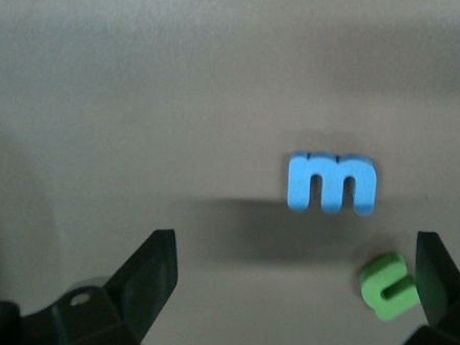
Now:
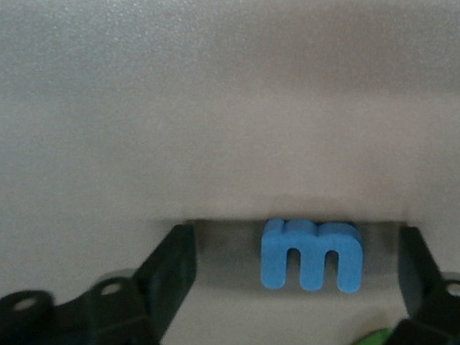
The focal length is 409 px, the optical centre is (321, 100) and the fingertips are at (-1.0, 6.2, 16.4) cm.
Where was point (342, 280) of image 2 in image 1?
[358, 203]
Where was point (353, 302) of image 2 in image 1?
[367, 230]
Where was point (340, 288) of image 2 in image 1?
[356, 212]
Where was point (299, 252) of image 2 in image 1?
[321, 178]
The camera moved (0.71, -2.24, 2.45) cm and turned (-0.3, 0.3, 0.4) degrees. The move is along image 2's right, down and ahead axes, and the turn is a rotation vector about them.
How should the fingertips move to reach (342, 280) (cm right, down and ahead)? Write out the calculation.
In image 1: (358, 203)
Lens distortion: small
Corrected for the turn = (358, 203) rotated by (0.3, -0.3, -0.4) degrees = (357, 200)
Disparity in y = 200 − 280 = -80 px
Pixels from centre = 200 − 100 = 100 px
Depth = (focal length × move down − pixels from centre × move ahead) / disparity = (409 × (-2.24) − 100 × 2.45) / (-80) = (-916.16 − 245) / (-80) = -1161.16 / (-80) = 14.5 cm
Right of the camera = (x − centre x) × depth / focal length = (342 − 321) × 14.5 / 409 = 0.7 cm
Down from the camera = (y − centre y) × depth / focal length = (280 − 100) × 14.5 / 409 = 6.4 cm
From the fingertips = (right, down, depth) − fingertips = (0.7, 6.4, 14.5) − (-1.0, 6.2, 16.4) = (1.7, 0.2, -1.9) cm
Between the fingers? yes
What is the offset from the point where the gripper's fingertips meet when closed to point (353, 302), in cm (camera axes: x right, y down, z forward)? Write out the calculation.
In image 1: (367, 230)
Lens distortion: small
Corrected for the turn = (367, 230) rotated by (0.3, -0.3, -0.4) degrees = (366, 227)
Disparity in y = 227 − 302 = -75 px
Pixels from centre = 227 − 100 = 127 px
Depth = (focal length × move down − pixels from centre × move ahead) / disparity = (409 × (-2.24) − 127 × 2.45) / (-75) = (-916.16 − 311.15) / (-75) = -1227.31 / (-75) = 16.4 cm
Right of the camera = (x − centre x) × depth / focal length = (353 − 321) × 16.4 / 409 = 1.3 cm
Down from the camera = (y − centre y) × depth / focal length = (302 − 100) × 16.4 / 409 = 8.1 cm
From the fingertips = (right, down, depth) − fingertips = (1.3, 8.1, 16.4) − (-1.0, 6.2, 16.4) = (2.3, 1.9, 0.0) cm
Between the fingers? no
